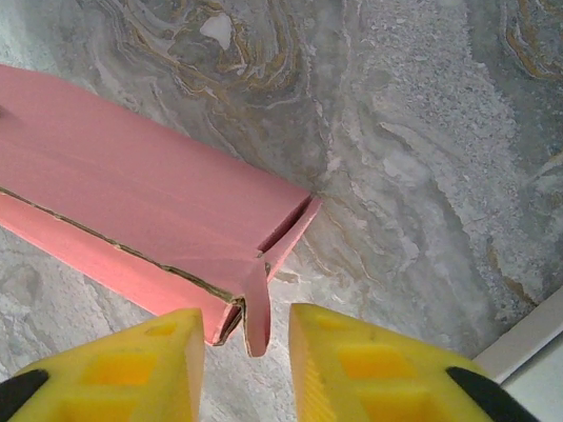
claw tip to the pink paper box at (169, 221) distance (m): 0.040
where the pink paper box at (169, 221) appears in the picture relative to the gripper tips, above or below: above
